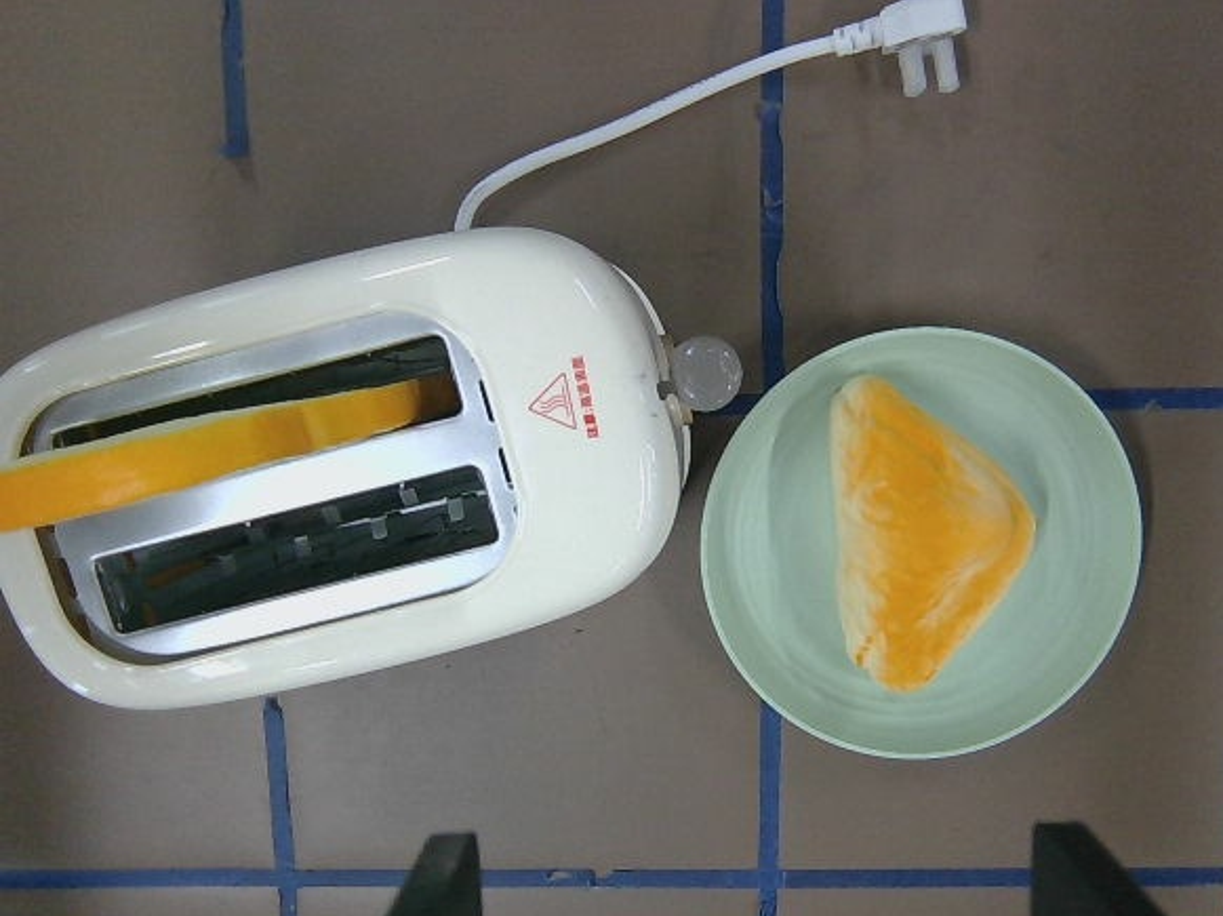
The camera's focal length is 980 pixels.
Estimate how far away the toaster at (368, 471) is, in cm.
30.3
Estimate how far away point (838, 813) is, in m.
0.482
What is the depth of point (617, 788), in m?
0.482
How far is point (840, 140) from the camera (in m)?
0.433
